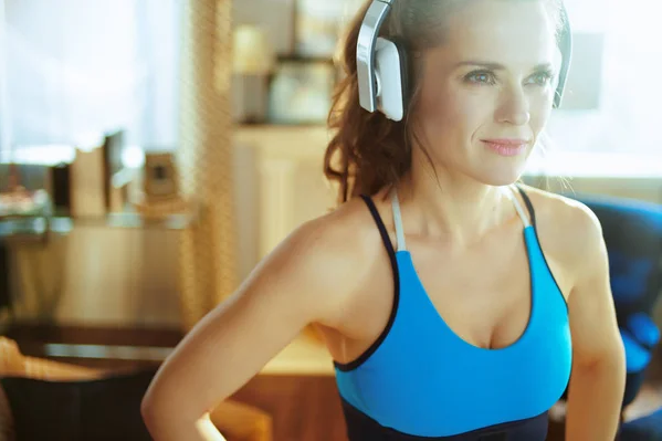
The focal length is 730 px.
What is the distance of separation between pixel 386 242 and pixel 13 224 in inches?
96.6

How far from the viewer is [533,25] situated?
551 millimetres

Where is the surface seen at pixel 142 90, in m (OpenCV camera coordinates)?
(-0.78, -0.54, 3.03)

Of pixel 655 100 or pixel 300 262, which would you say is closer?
pixel 300 262

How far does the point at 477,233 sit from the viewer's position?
0.70m

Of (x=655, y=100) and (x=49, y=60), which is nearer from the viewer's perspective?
(x=655, y=100)

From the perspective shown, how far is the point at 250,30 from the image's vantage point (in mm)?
2730

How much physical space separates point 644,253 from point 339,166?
1229 millimetres

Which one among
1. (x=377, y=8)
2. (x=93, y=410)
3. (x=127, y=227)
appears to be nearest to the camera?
(x=377, y=8)

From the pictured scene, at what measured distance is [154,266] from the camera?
321cm

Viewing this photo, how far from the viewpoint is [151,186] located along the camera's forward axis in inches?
108

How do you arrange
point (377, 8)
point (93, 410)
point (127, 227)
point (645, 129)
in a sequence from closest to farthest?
1. point (377, 8)
2. point (93, 410)
3. point (645, 129)
4. point (127, 227)

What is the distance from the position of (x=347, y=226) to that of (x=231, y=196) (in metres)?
2.32

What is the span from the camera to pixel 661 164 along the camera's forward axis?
251 cm

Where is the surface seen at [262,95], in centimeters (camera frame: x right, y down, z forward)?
(-29, -53, 313)

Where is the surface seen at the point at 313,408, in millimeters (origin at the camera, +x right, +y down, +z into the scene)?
(-57, 606, 2370)

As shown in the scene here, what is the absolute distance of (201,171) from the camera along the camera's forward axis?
2873 mm

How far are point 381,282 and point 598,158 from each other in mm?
2312

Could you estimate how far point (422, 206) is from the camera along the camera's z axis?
0.70 meters

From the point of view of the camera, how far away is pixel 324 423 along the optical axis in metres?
2.27

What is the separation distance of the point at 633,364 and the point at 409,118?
124cm

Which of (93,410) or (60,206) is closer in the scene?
(93,410)

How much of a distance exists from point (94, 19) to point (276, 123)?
0.85 meters
